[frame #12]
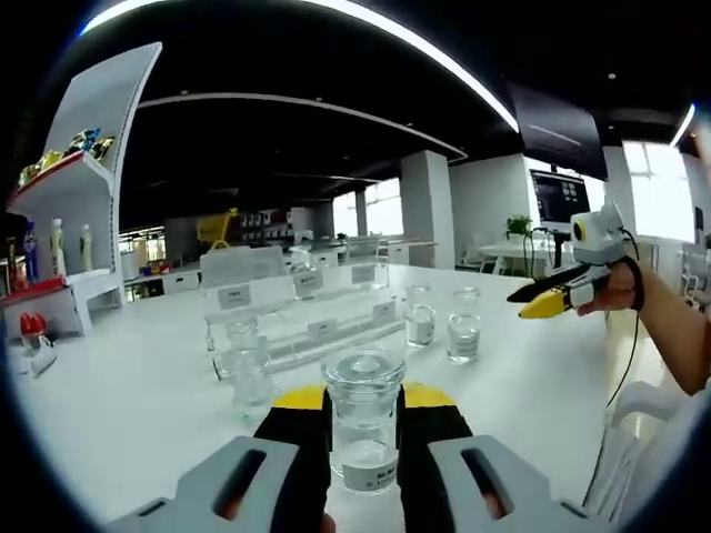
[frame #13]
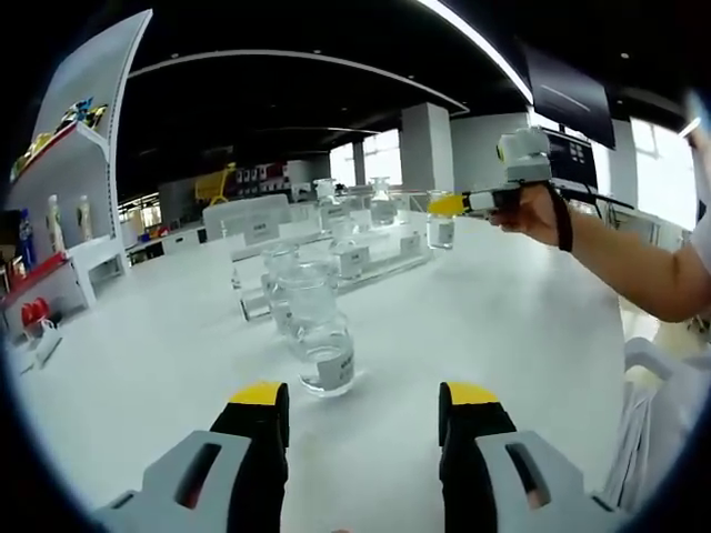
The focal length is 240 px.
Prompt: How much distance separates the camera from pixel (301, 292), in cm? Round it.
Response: ~13cm

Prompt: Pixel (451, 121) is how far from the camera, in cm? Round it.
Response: ~431cm

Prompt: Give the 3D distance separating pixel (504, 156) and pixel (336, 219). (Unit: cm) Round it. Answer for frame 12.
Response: ~427cm

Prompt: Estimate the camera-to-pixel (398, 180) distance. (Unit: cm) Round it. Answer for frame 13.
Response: ~496cm

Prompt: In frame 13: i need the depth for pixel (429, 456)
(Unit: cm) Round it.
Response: ~10cm

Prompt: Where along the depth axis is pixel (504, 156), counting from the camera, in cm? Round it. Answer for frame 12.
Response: ~377cm

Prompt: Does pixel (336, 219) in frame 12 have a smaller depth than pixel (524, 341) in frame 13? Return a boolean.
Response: false

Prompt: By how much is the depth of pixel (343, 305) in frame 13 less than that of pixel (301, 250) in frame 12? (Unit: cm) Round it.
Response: 10cm

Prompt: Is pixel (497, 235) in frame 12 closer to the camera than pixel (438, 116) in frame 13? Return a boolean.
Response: false

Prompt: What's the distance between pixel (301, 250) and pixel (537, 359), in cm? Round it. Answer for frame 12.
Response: ~39cm

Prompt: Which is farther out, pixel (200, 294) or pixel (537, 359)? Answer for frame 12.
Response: pixel (200, 294)

